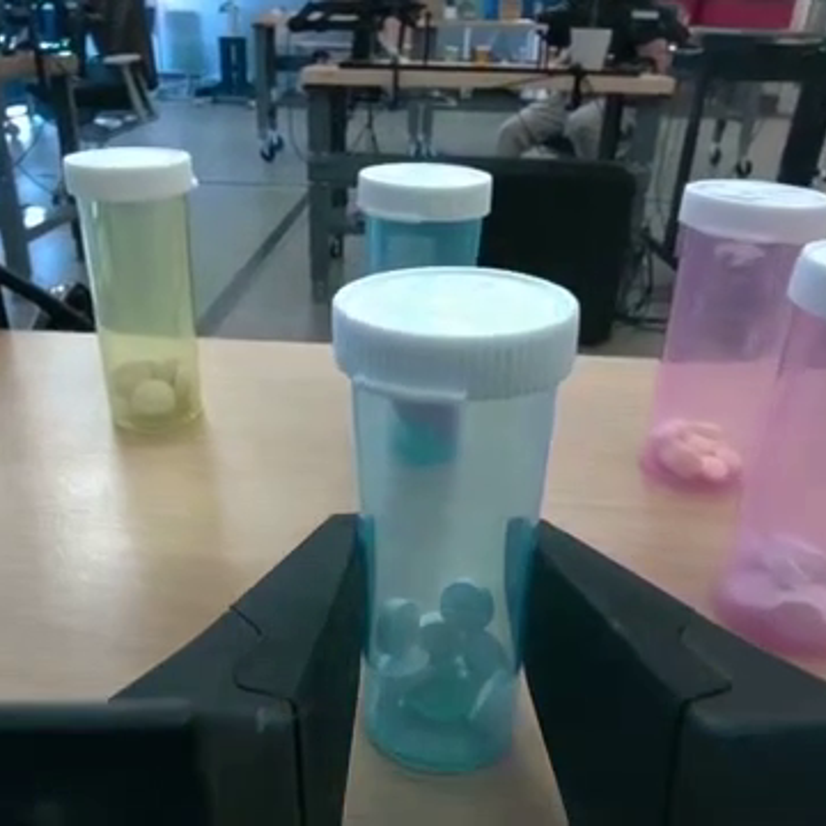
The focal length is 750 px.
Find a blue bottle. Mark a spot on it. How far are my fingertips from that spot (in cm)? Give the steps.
Where the fingertips would meet: at (440, 550), depth ≈ 11.0 cm
Blue bottle: at (450, 517), depth ≈ 8.2 cm
Ahead = object depth - fingertip depth = 8.2 - 11.0 = -2.8 cm
Right of the fingertips ≈ -0.1 cm
Down from the fingertips ≈ -0.8 cm
Total distance = √(ahead² + right² + down²) = √((-2.8)² + (-0.1)² + (-0.8)²) = 2.9 cm
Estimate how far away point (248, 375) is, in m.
0.194
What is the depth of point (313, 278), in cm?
286.4
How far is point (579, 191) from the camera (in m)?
2.215
